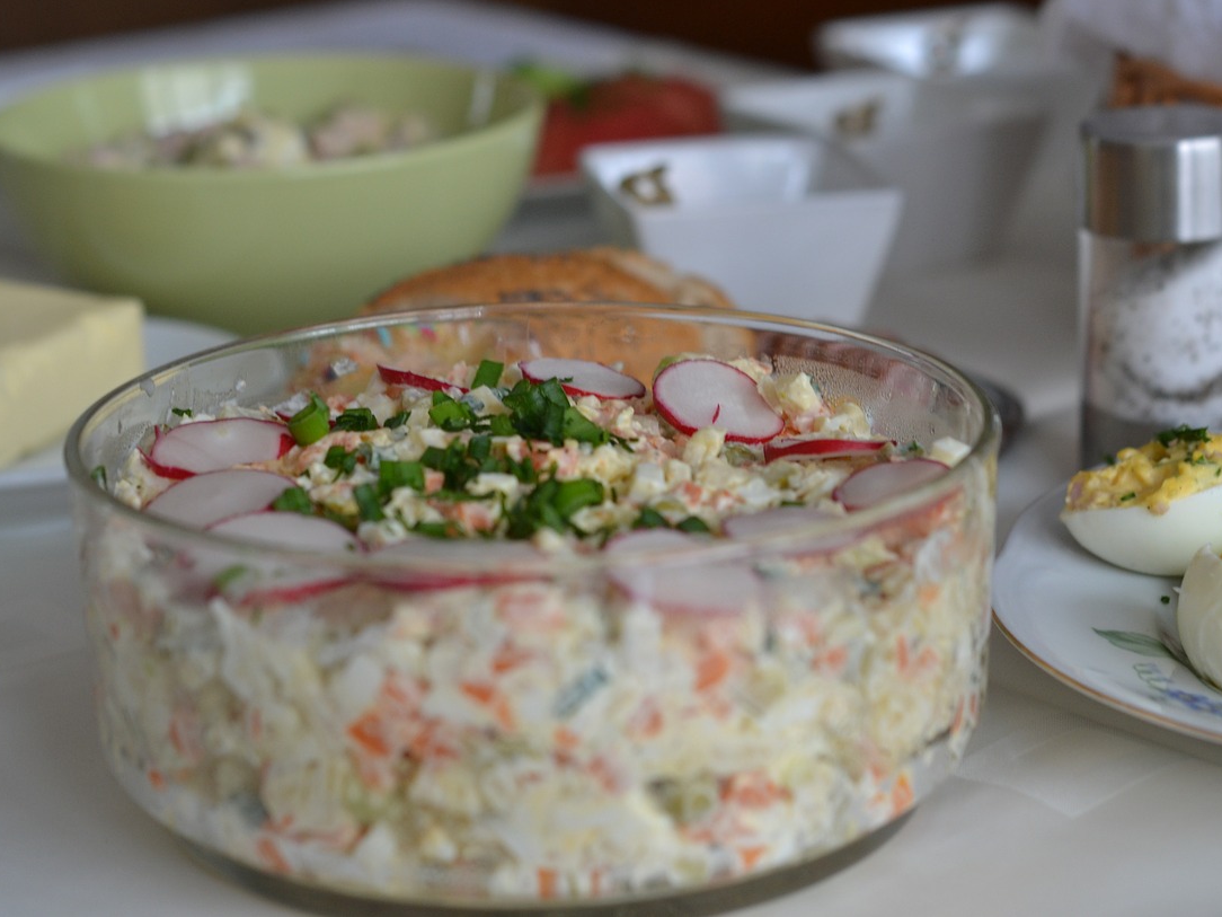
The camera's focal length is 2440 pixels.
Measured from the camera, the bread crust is seventy-six centimetres away.
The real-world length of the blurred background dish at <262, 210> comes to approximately eighteen centimetres.
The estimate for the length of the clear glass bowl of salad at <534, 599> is nineteen centimetres.
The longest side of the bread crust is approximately twelve centimetres.
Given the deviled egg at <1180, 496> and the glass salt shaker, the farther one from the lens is the glass salt shaker.
